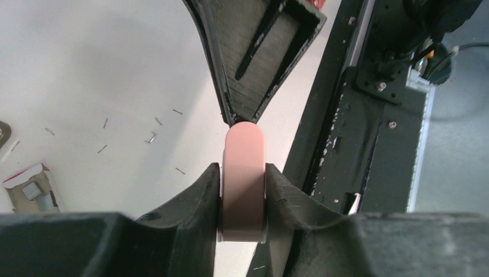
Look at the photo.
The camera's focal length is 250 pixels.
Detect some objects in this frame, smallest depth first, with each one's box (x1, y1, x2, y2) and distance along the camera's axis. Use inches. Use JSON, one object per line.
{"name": "dark gray object", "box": [184, 0, 326, 126], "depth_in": 5.2}
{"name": "small open cardboard box", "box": [3, 164, 65, 214], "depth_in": 9.8}

